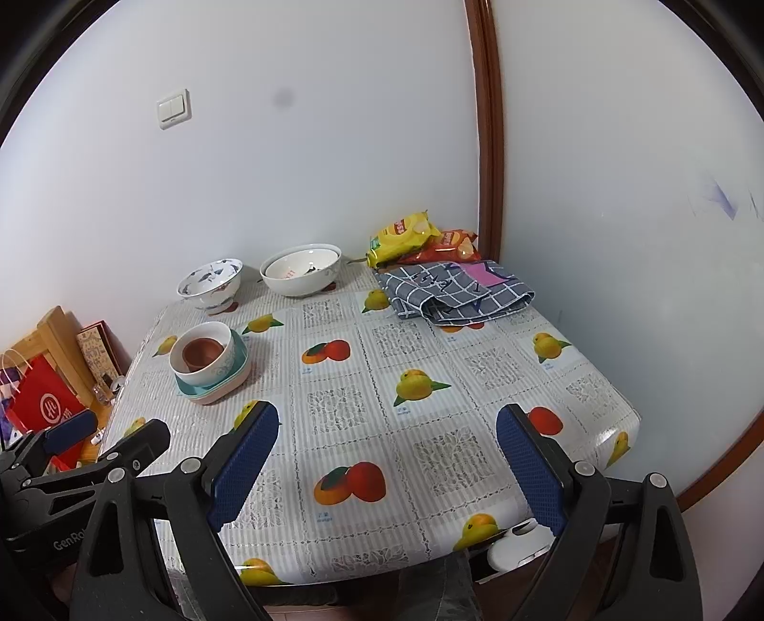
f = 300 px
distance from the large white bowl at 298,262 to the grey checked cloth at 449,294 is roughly 39.8 centimetres
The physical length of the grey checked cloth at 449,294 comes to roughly 28.3 centimetres.
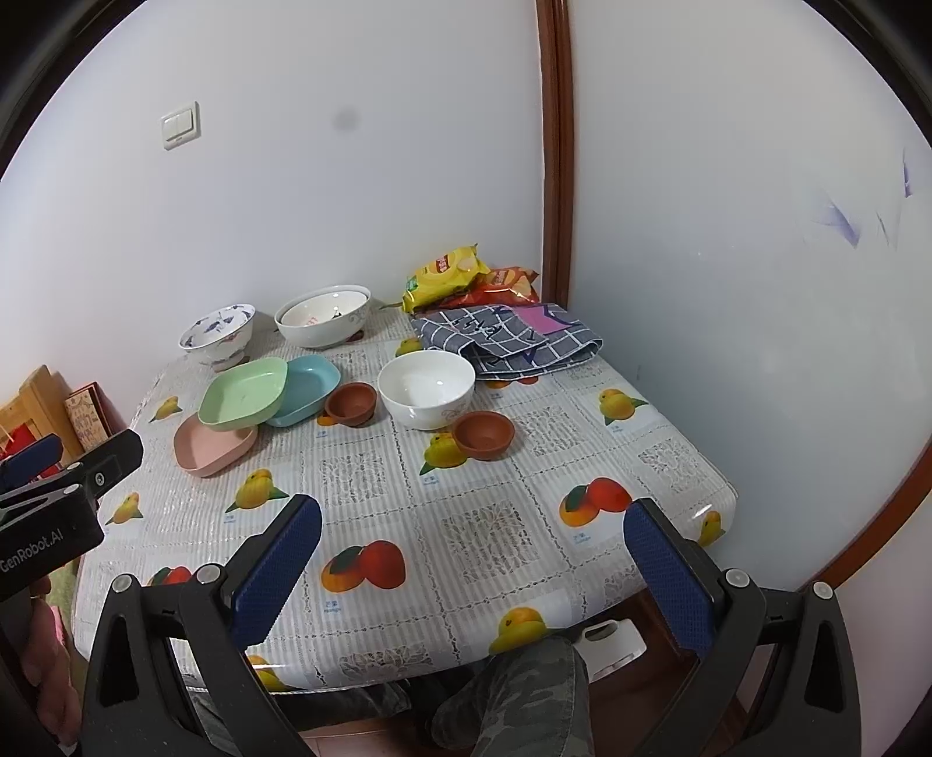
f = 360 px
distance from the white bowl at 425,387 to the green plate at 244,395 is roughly 28.1 centimetres
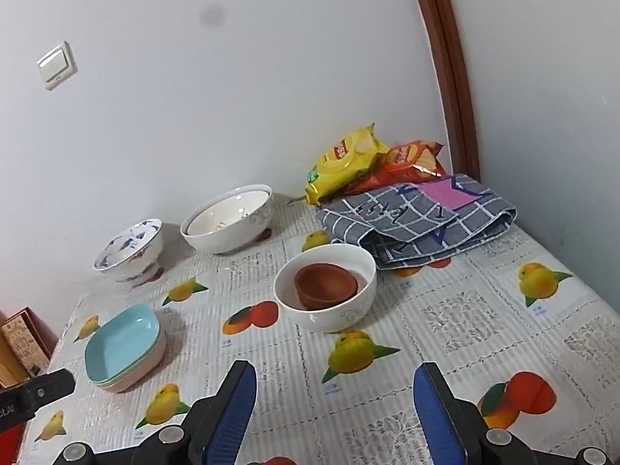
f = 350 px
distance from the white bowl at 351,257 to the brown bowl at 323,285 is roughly 5.5 centimetres
